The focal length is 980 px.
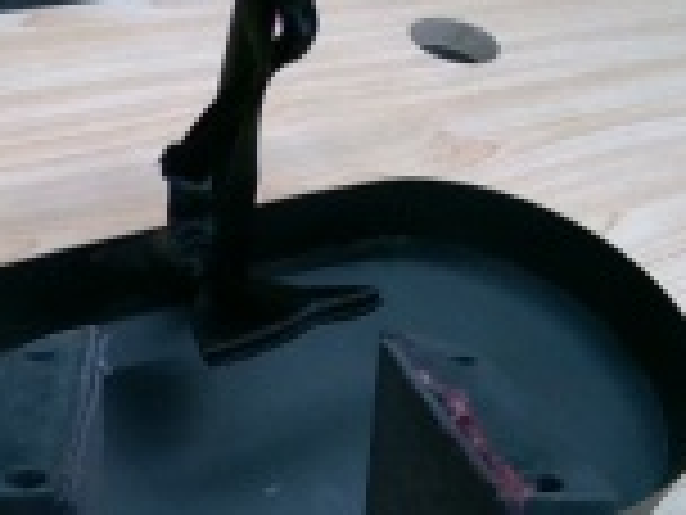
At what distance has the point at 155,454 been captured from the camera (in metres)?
0.30

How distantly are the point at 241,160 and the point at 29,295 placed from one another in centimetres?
9.4

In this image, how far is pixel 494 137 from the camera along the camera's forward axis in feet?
1.63

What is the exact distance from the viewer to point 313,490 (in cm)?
30.6

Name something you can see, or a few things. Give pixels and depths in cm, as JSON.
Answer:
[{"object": "tray", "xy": [543, 377], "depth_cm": 37.3}]

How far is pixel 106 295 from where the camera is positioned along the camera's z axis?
1.103 feet

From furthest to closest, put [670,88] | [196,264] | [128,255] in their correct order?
[670,88], [128,255], [196,264]

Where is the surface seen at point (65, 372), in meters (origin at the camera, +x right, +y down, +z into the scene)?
(-0.027, 0.011, 0.092)

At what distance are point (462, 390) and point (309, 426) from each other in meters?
0.24

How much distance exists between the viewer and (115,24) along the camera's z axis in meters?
0.50

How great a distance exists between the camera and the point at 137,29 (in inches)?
19.68

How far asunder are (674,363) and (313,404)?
0.429 ft

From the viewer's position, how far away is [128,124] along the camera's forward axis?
17.17 inches

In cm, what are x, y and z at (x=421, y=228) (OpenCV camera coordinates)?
(2.9, -1.1, 40.9)

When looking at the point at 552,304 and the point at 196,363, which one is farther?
the point at 552,304

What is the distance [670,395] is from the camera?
372 mm

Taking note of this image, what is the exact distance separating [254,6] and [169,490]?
5.64 inches

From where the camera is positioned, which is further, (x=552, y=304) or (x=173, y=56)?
(x=173, y=56)
